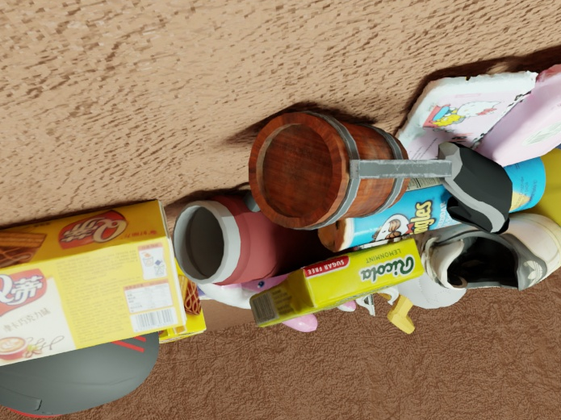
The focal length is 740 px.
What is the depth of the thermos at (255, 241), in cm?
73.5
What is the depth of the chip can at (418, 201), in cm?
71.7
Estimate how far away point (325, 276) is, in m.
0.723
